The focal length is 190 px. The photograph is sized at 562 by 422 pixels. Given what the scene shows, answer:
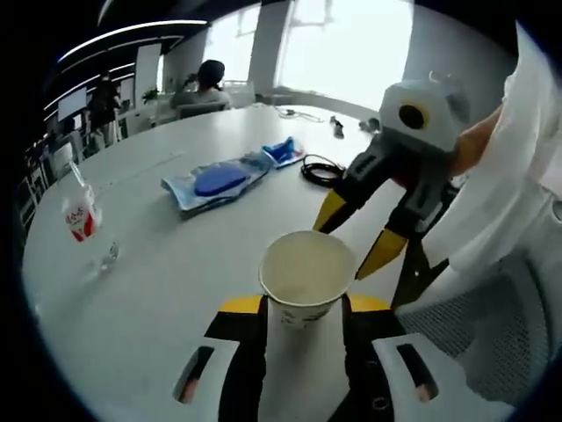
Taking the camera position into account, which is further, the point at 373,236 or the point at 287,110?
the point at 287,110

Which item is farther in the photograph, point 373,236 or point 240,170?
point 240,170

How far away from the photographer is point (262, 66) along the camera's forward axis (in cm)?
214.6

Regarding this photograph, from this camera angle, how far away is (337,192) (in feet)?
0.55

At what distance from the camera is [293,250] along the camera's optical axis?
15.0 cm

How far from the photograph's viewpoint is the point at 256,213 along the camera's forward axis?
0.953 feet

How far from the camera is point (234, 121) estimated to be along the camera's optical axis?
0.76 metres

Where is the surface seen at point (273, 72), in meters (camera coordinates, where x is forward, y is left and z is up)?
(2.127, 0.386, 2.130)

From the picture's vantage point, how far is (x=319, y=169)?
17.72 inches

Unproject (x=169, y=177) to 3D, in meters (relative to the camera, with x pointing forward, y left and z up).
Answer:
(0.337, 0.291, 0.089)

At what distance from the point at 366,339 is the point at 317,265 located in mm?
91

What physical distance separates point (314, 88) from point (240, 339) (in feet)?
8.78

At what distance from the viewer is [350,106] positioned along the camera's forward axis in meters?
1.90

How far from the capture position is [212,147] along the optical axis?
0.48m

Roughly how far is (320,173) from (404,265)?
27.8 centimetres

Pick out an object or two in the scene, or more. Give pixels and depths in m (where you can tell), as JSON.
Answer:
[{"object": "blue packet", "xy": [214, 180], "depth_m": 0.321}, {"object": "white paper cup", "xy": [306, 280], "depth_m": 0.152}, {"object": "water bottle", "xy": [79, 216]}, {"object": "tabletop", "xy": [158, 264], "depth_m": 0.184}]

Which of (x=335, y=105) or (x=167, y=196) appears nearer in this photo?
(x=167, y=196)

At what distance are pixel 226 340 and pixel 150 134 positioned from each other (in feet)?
3.10
